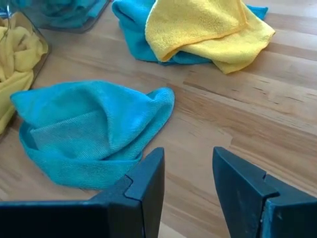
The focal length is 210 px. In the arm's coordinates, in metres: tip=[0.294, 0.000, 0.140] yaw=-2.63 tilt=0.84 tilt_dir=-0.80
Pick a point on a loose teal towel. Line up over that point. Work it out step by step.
Loose teal towel: at (88, 132)
Where the gripper would land: (217, 191)
Offset right in the image ≈ -0.169 m
Offset up in the image ≈ 0.080 m
Image right, in the arm's axes = (cos(yaw), sin(yaw)) = (cos(-2.63), sin(-2.63)) = (-0.872, -0.490)
Image up, in the arm's axes = (-sin(yaw), cos(yaw)) = (0.490, -0.872)
Move = offset right × image right + offset up × image up = -0.169 × (-0.872, -0.490) + 0.080 × (0.490, -0.872) = (0.187, 0.013) m
New position = tip + move = (0.294, 0.000) + (0.187, 0.013) = (0.481, 0.013) m
Distance to move = √(0.187² + 0.013²) = 0.187 m
Already lined up (within 0.02 m)? 0.187 ≥ 0.02, so no
